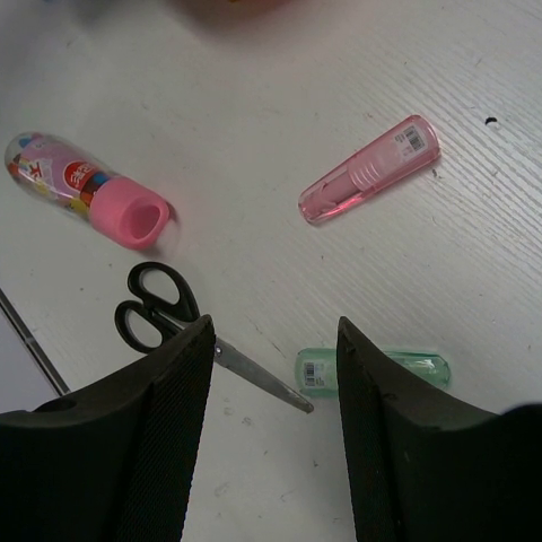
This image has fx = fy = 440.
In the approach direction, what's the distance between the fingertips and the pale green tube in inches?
1.6
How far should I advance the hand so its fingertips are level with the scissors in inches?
3.6
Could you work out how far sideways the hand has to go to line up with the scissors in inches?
left 3.2
